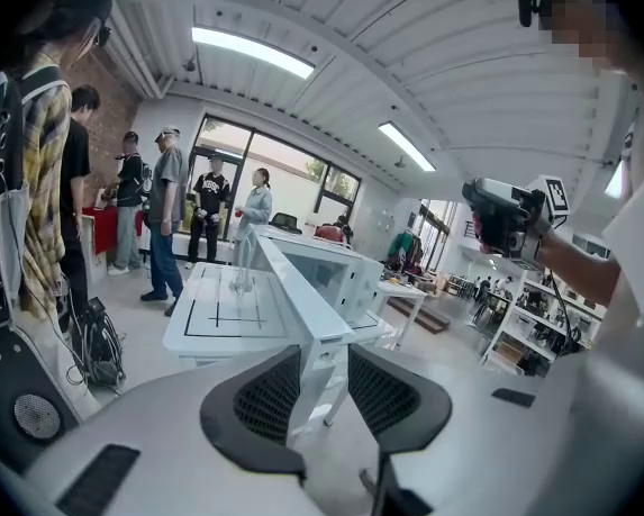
Query: The spot at pixel (206, 153) vs the spot at pixel (465, 289): is the first one nearer the camera? True or false?
Result: True.
Query: Who is nearer to the camera, the spot at pixel (238, 142) or the spot at pixel (329, 164)? Reply in plain English.
Result: That would be the spot at pixel (238, 142).
Query: Which one is less deep in the scene, the spot at pixel (274, 180) or the spot at pixel (354, 178)? Reply in plain English.
Result: The spot at pixel (274, 180) is the nearer one.
Query: How far apart, point to point, are the spot at pixel (206, 153) and the spot at pixel (354, 178)? Round it. Reply in plain English.
Result: Roughly 3.3 m in a straight line.
Query: What's the z-distance of the spot at pixel (266, 146) from the camera? Round it. Reply in plain English.
Result: Its depth is about 2.9 m.
